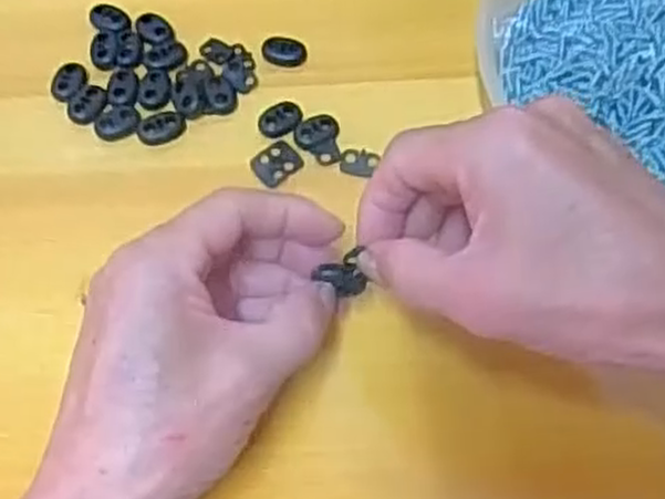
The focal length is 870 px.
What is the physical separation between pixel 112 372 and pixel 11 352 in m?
0.105

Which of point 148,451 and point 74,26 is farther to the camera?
point 74,26

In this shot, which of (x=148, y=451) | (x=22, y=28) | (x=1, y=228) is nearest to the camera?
(x=148, y=451)

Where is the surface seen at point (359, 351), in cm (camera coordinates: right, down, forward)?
(1.1, 4.2, 35.5)

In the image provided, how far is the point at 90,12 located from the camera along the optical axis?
43.6 cm

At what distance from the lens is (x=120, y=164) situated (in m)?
0.401

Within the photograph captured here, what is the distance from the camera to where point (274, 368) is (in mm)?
295

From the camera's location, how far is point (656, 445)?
34.7 centimetres

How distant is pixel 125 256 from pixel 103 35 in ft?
0.614

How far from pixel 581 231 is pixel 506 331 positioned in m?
0.039

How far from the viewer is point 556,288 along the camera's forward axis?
0.266 metres

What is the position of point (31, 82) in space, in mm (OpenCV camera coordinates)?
(-146, -81, 416)

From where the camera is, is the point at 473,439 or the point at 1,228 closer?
the point at 473,439

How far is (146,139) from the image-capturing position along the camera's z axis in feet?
1.329

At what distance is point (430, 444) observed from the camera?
1.107 ft

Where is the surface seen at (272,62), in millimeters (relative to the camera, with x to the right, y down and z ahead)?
(-30, -93, 431)

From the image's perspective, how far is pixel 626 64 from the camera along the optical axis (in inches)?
15.55

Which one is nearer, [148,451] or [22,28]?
[148,451]

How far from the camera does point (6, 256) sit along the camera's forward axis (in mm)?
376

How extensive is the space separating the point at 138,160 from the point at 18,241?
6.6 cm

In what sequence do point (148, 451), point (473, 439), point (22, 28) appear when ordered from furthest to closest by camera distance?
1. point (22, 28)
2. point (473, 439)
3. point (148, 451)

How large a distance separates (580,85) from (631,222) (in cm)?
15.0

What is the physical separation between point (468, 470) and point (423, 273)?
0.298 ft
